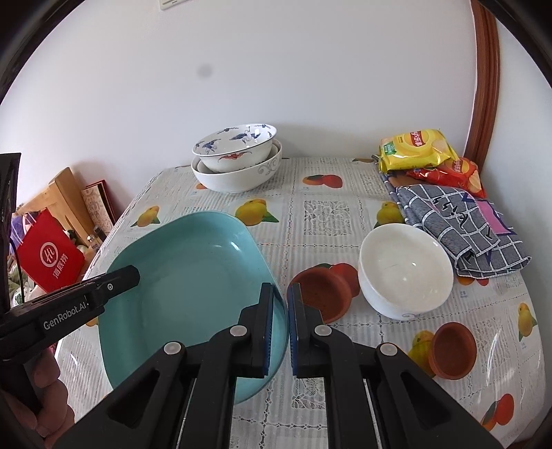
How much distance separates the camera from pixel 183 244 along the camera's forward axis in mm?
167

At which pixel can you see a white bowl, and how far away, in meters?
(405,273), 0.248 meters

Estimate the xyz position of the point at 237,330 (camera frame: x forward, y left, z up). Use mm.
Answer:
(76, 17, -37)

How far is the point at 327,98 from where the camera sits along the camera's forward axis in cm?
42.4

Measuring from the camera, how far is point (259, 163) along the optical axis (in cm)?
40.0

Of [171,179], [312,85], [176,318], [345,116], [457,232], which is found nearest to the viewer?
[176,318]

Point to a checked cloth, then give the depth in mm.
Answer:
[459, 221], 275 mm

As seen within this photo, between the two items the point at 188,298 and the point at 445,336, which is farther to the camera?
the point at 445,336

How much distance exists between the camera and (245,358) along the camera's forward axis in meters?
0.067

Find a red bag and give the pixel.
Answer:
(48, 255)

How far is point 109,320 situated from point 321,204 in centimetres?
34.8

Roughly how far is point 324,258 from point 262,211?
0.139 m

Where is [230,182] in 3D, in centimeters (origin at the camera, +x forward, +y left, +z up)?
(37.0, 9.1, 9.7)

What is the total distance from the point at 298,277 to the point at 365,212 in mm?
187

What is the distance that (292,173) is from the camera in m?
0.463

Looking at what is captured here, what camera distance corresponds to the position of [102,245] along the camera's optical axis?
0.360 meters

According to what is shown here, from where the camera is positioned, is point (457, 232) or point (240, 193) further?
point (240, 193)

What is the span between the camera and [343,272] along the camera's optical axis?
0.275m

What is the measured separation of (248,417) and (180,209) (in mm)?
390

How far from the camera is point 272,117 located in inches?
18.40
